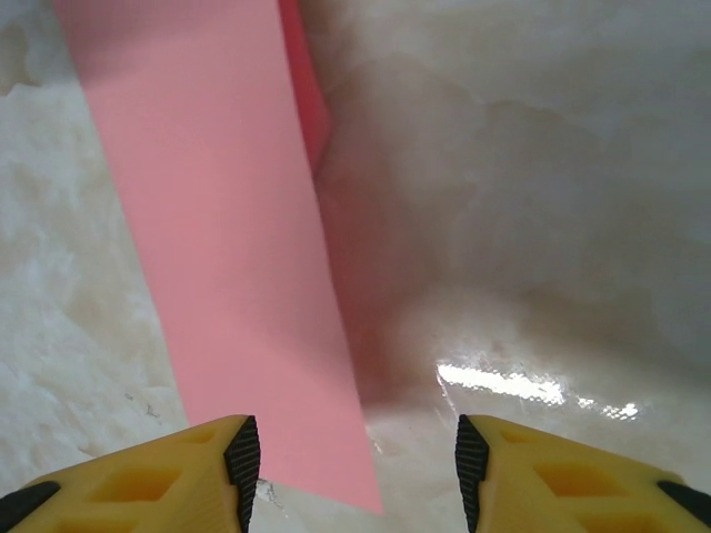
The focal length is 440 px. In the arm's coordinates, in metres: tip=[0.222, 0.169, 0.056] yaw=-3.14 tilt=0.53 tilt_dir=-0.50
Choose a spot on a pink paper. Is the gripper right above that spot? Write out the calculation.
Pink paper: at (186, 80)
Spot straight below the gripper: (425, 359)
Error right in the image ≈ -0.087 m
Error up in the image ≈ 0.088 m
Image right, in the arm's axes = (cos(yaw), sin(yaw)) = (cos(-3.14), sin(-3.14)) = (-1.000, -0.002)
Image up, in the arm's axes = (-sin(yaw), cos(yaw)) = (0.002, -1.000)
Move = error right × image right + error up × image up = -0.087 × (-1.000, -0.002) + 0.088 × (0.002, -1.000) = (0.087, -0.088) m
New position = tip + move = (0.222, 0.169) + (0.087, -0.088) = (0.309, 0.081) m
Length of the move = √(0.087² + (-0.088)²) = 0.124 m
Lined up (within 0.02 m)? 0.124 ≥ 0.02, so no
